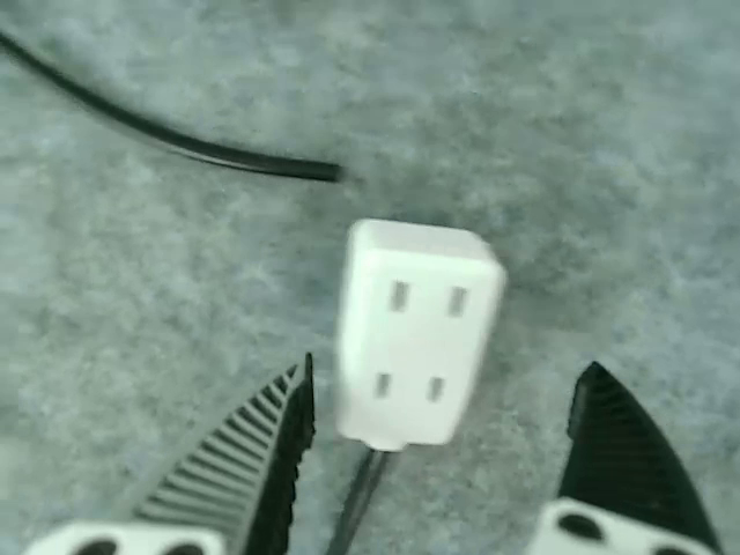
**Does the white plug seen at (422, 288) stretch wider than 5.3 centimetres? Answer yes or no.**
No

**The white plug seen at (422, 288) length in cm? Roughly is fine.**
5 centimetres

**Depth reading at the white plug seen at (422, 288) in cm? Roughly is fine.**
11 centimetres

